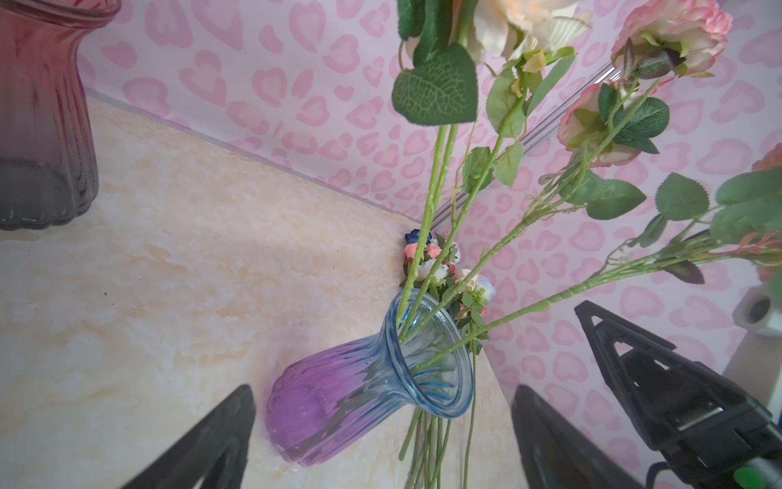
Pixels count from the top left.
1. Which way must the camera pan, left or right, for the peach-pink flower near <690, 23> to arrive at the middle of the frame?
right
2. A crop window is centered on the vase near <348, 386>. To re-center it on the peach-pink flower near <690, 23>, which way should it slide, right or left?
right
